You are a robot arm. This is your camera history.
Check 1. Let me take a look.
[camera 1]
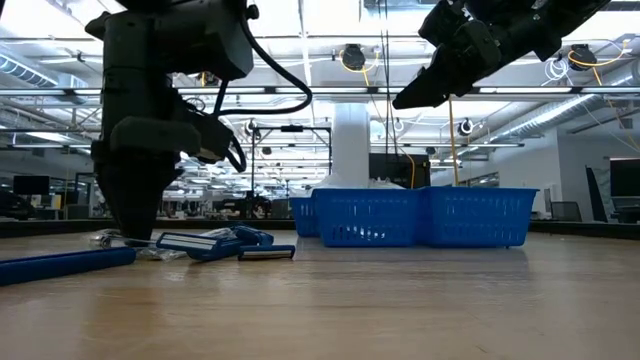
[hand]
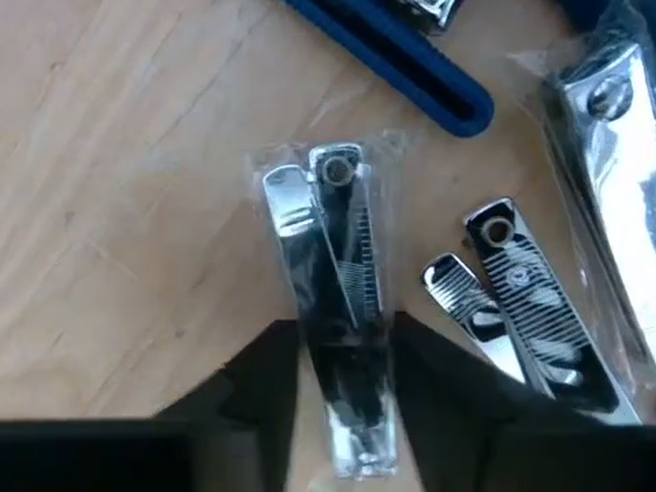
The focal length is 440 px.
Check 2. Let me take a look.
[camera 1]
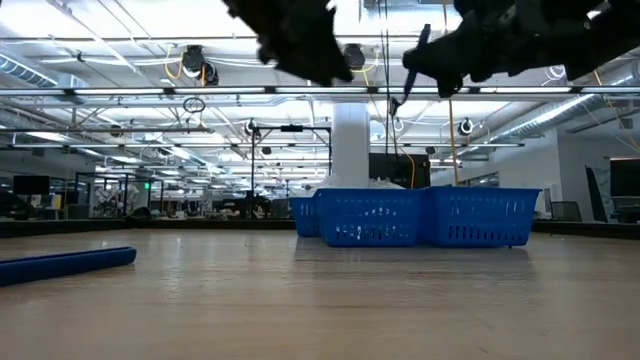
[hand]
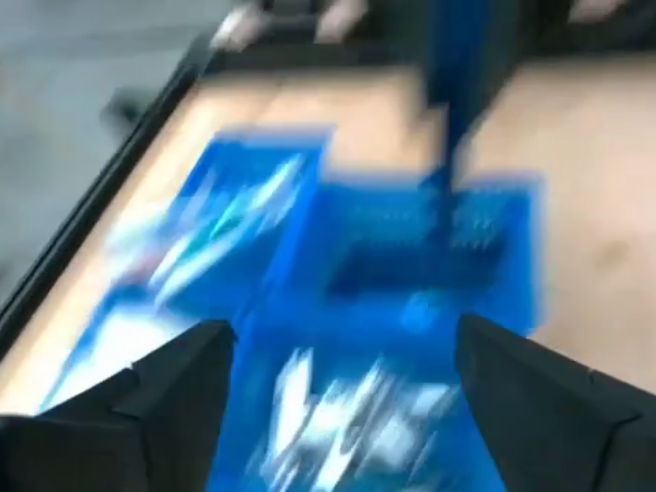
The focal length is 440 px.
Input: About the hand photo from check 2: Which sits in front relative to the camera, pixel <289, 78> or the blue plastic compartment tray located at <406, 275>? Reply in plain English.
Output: The blue plastic compartment tray located at <406, 275>, I think.
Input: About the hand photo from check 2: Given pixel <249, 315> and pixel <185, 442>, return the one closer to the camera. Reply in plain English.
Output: That would be pixel <185, 442>.
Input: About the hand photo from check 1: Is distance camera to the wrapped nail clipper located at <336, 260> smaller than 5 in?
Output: Yes.
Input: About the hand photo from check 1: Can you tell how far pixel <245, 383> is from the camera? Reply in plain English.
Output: That's 2.7 in.
